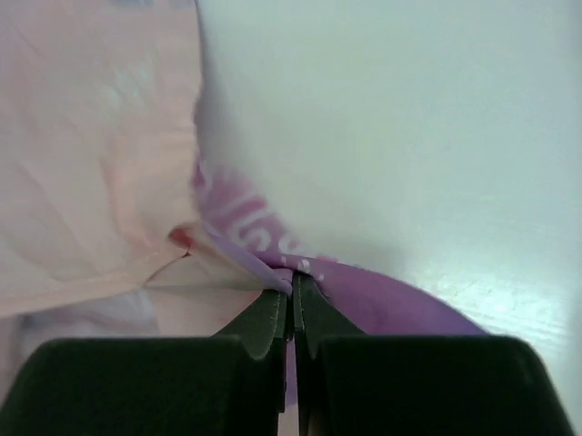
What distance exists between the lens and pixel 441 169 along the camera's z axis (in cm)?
25.5

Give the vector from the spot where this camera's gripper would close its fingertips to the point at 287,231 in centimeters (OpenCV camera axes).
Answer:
(-0.4, -1.5, 12.2)

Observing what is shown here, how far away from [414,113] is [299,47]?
0.110 meters

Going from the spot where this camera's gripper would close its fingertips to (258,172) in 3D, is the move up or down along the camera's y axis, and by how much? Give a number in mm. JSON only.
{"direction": "up", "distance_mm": 62}

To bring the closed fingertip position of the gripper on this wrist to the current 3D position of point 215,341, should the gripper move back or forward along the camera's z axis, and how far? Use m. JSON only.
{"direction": "back", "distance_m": 0.114}

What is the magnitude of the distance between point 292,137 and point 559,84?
0.193 metres

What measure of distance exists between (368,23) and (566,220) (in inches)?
8.09

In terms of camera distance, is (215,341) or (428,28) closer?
(215,341)

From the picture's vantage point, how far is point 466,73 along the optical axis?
262mm

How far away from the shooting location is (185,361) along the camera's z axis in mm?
33

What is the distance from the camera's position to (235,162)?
11.35 inches

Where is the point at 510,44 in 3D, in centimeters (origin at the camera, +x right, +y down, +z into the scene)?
(15.7, -12.9, 25.8)

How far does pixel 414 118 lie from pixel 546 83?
9.2cm

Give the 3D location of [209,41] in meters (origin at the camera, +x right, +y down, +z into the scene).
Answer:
(-0.076, -0.159, 0.315)

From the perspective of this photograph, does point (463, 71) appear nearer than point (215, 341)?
No

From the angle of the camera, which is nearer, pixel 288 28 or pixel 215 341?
pixel 215 341

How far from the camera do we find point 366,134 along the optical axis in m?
0.271

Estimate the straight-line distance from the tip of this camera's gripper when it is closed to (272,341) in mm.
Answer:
73

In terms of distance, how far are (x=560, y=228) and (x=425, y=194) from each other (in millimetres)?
88

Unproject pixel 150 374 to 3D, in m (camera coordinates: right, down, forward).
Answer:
(-0.013, 0.014, 0.032)

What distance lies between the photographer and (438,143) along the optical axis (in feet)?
0.847

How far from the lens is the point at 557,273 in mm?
228

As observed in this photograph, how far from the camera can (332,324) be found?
0.283ft

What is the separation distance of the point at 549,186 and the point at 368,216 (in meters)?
0.121

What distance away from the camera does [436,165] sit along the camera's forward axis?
25.6 centimetres
